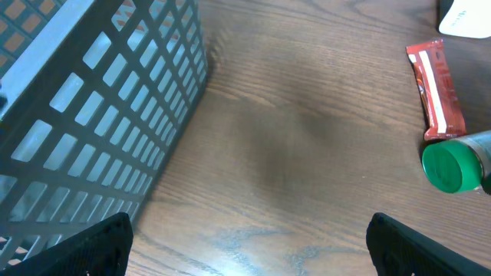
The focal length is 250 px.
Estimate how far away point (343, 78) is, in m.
0.42
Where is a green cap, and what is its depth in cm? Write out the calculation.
Location: (453, 169)
Edge pixels: (445, 141), (458, 191)
Span in pixels = √((458 - 445)² + (191 - 141)²) = 52 px
Physical span ≈ 6.2 cm
Distance = focal length · physical span / span in pixels = 250 · 6.2 / 52 = 29.8 cm
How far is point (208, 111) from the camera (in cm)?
41.3
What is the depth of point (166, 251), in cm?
34.1
